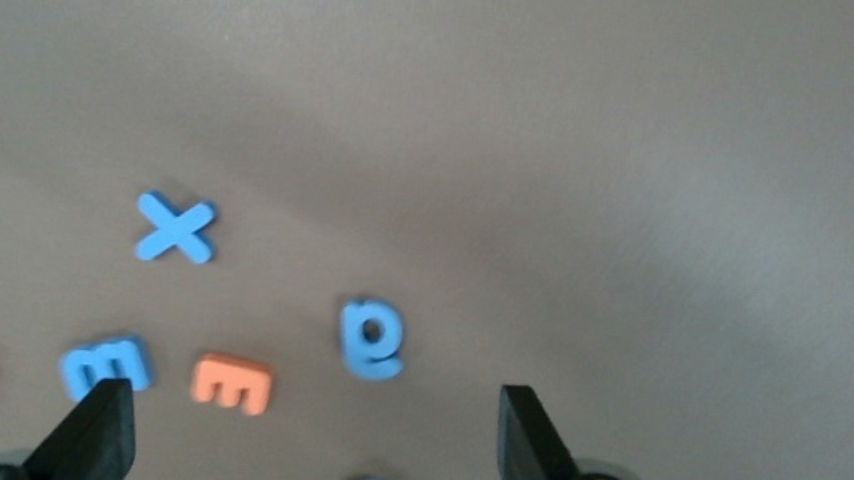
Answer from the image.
In the left-right direction, how far is the blue cross-shaped letter from the fingers? In centimeters, please. Count left as positive. Answer: 6.4
Along the approach direction, how far must the gripper still advance to reach the blue cross-shaped letter? In centimeters, please. Answer: 9.8
